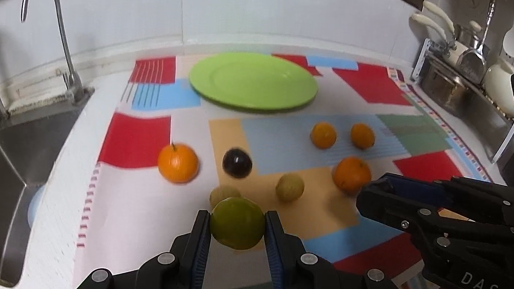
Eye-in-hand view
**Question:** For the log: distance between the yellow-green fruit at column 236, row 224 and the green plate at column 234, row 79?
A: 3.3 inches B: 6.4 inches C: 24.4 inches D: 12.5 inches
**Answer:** D

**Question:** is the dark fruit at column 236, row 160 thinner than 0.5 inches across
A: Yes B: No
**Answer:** B

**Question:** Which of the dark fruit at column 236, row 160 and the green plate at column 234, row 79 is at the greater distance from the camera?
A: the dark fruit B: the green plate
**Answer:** B

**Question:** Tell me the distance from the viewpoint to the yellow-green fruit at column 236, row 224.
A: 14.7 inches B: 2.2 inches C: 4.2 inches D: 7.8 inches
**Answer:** C

